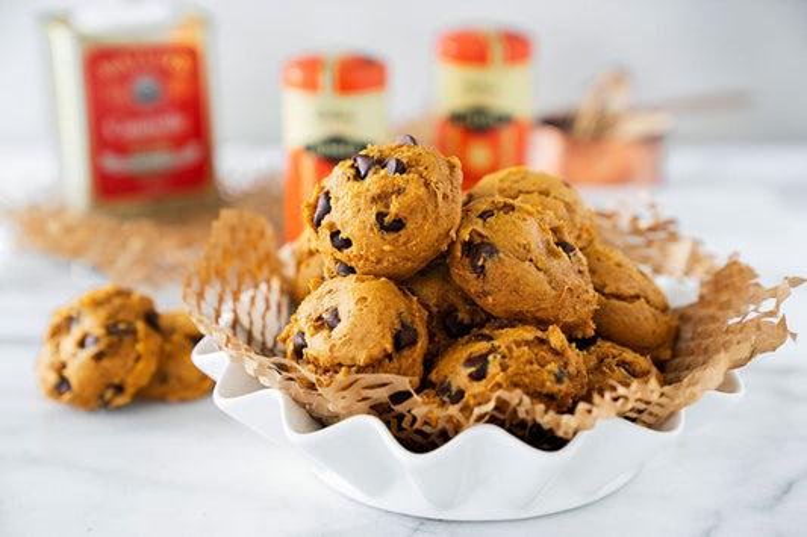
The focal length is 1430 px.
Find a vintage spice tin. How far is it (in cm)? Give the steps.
Position in the image: (327, 120)
Edges: (286, 238), (355, 53)
Apparent size = √((355 - 286)² + (238 - 53)²) = 197 px
True size ≈ 11.3 cm
Distance = focal length × true size / apparent size = 1430 × 11.3 / 197 = 82.0 cm
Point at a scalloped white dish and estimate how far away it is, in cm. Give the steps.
Position in the image: (456, 465)
Edges: (215, 401), (724, 410)
Apparent size = √((724 - 215)² + (410 - 401)²) = 509 px
True size ≈ 18.8 cm
Distance = focal length × true size / apparent size = 1430 × 18.8 / 509 = 52.8 cm
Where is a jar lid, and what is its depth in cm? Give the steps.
Position in the image: (335, 73)
Edges: (282, 73), (385, 73)
Apparent size = 385 - 282 = 103 px
True size ≈ 5.9 cm
Distance = focal length × true size / apparent size = 1430 × 5.9 / 103 = 81.9 cm
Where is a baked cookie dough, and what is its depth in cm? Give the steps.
Position in the image: (386, 211)
Edges: (318, 242), (461, 176)
Apparent size = √((461 - 318)² + (242 - 176)²) = 157 px
True size ≈ 6.0 cm
Distance = focal length × true size / apparent size = 1430 × 6.0 / 157 = 54.6 cm
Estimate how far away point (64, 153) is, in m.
0.892
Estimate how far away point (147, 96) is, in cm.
88.5
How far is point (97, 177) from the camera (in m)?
0.893
